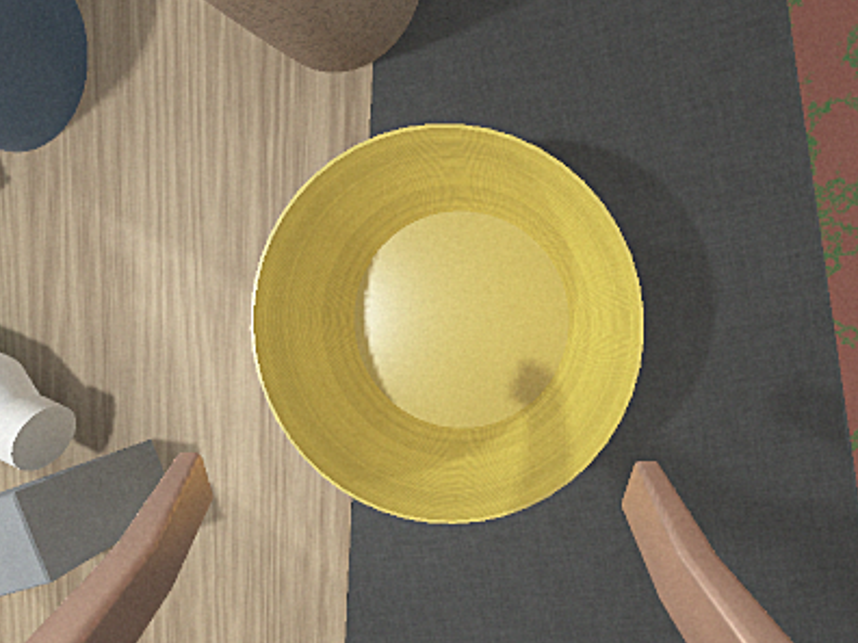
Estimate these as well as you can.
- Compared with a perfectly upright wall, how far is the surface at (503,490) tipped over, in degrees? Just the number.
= 17
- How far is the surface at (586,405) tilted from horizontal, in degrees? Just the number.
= 71
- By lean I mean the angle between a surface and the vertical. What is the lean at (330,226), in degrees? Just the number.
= 19
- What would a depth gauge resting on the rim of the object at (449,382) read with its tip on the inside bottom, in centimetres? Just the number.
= 4.7
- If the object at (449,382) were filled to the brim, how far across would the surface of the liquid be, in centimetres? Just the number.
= 11.5
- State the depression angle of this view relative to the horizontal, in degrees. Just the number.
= 77
